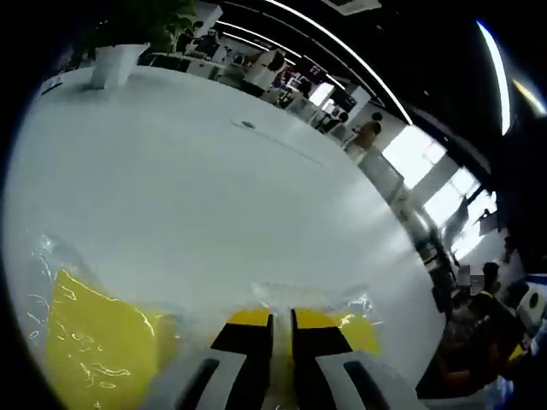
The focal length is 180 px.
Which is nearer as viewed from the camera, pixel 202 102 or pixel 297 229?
pixel 297 229

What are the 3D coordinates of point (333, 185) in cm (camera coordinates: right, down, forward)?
(12.2, -9.1, 41.9)

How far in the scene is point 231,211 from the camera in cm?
18.1

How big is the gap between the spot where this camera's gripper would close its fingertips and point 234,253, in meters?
0.054

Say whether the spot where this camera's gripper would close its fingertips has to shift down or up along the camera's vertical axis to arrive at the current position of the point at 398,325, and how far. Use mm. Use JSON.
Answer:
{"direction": "down", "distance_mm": 112}

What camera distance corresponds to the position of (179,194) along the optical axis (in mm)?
155

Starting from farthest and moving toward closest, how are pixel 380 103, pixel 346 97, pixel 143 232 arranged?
pixel 380 103 > pixel 346 97 > pixel 143 232

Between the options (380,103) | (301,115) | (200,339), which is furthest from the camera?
(380,103)

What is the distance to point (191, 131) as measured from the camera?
236mm

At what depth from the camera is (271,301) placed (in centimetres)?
13.7

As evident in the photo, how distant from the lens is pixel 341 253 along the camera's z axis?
0.805ft

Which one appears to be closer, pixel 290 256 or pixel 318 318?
pixel 318 318

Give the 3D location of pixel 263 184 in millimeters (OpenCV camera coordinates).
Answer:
(-27, -54, 248)

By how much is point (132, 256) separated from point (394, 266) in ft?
1.407

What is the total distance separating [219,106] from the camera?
387mm

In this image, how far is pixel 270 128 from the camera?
46.1 centimetres

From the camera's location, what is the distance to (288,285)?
16.1 cm

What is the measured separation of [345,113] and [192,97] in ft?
10.744

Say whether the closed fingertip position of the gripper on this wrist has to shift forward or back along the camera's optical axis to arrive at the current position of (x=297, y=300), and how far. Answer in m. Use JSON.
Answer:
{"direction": "forward", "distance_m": 0.027}

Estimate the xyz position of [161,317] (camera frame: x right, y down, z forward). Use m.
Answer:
(-0.077, 0.060, 0.085)

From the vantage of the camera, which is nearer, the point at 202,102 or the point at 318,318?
the point at 318,318

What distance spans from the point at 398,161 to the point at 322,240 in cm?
542.2

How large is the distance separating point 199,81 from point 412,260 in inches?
40.54

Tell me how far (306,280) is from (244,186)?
0.442 ft

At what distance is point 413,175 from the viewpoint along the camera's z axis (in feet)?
12.495

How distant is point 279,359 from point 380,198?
2.538 ft

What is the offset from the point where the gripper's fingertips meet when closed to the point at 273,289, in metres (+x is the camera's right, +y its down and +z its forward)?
(-0.006, 0.006, 0.024)
